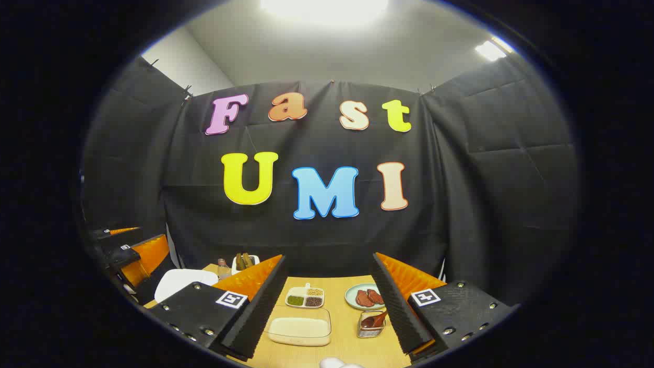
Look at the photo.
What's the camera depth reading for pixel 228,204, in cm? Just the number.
82.0
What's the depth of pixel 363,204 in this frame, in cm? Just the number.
88.9
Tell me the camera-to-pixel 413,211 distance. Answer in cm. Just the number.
89.1
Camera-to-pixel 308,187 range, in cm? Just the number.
86.4
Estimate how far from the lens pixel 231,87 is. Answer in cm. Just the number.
88.6
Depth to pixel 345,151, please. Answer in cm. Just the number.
91.6
